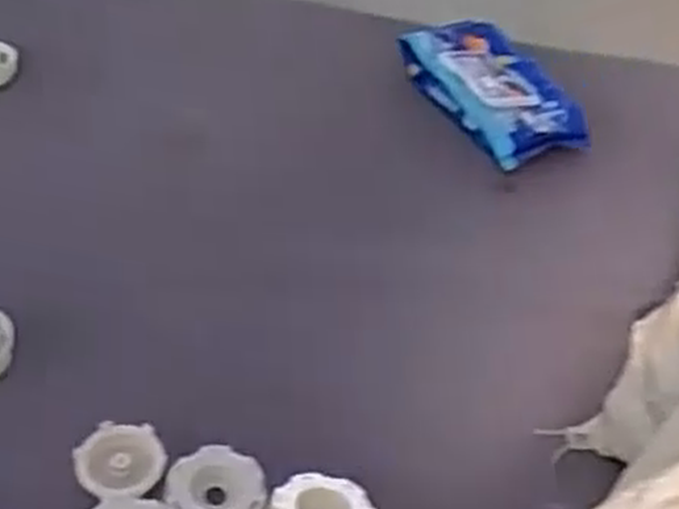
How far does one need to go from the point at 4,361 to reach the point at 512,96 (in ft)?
1.61

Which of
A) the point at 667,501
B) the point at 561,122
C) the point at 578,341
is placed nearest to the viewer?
the point at 667,501

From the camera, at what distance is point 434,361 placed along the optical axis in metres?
0.80

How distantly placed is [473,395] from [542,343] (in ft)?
0.22

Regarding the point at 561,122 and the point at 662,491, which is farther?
the point at 561,122

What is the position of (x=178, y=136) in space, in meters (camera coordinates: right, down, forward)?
(-0.149, -0.110, 0.908)

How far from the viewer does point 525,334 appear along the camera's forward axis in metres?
0.76

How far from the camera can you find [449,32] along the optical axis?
0.95m

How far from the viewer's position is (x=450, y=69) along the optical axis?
902mm

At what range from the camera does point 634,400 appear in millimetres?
642

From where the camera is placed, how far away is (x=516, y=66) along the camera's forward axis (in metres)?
0.93

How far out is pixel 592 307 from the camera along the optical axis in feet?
2.47

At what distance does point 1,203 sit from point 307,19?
13.80 inches

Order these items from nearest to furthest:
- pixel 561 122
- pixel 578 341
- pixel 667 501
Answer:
1. pixel 667 501
2. pixel 578 341
3. pixel 561 122

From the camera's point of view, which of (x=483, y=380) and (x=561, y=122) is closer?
(x=483, y=380)

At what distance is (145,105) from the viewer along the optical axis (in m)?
0.91

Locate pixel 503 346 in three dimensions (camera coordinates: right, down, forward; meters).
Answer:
(0.123, 0.070, 0.770)

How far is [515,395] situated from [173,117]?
399 millimetres

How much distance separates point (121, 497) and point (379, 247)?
317 mm

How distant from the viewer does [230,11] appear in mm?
991

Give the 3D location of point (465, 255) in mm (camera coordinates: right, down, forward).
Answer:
(97, 1, 789)

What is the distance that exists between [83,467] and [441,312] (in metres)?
0.32

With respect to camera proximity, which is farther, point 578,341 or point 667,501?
point 578,341
